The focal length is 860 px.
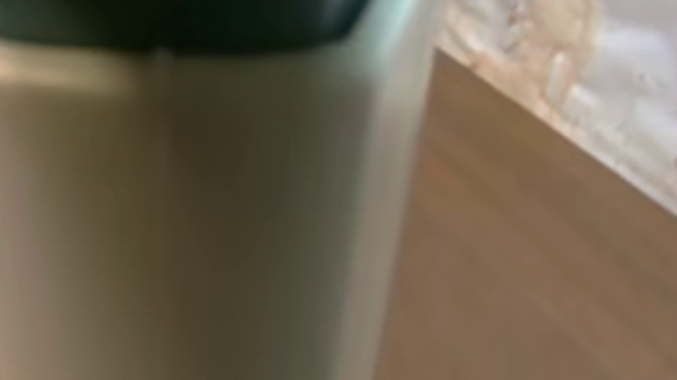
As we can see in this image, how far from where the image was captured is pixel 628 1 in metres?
0.58

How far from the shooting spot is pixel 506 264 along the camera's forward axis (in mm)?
496

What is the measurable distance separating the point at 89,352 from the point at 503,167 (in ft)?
1.79

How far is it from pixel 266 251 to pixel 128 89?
1.3 centimetres

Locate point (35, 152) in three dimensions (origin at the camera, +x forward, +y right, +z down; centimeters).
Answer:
(4.5, -1.7, -0.2)

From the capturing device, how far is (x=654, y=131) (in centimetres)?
58.2

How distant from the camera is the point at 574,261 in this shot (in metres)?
0.51

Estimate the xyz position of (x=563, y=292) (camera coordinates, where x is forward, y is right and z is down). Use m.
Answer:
(0.484, 0.116, 0.055)

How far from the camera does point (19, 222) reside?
4.7 cm

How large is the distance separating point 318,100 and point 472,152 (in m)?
0.55

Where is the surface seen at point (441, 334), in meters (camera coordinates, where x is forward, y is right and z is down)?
(0.436, 0.048, 0.071)

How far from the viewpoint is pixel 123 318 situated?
4.9 centimetres

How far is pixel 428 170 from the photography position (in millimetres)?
561

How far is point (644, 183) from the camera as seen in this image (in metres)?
0.59

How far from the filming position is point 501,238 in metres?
0.51
